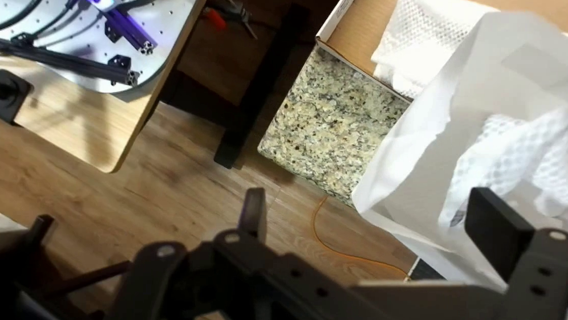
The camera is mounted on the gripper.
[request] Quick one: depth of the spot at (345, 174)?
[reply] 55.5cm
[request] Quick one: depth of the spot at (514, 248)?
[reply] 12.3cm
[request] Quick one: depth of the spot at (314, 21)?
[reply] 139.0cm
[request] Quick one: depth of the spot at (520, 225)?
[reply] 12.3cm
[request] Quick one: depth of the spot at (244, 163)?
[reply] 142.0cm
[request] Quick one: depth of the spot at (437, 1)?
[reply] 51.6cm
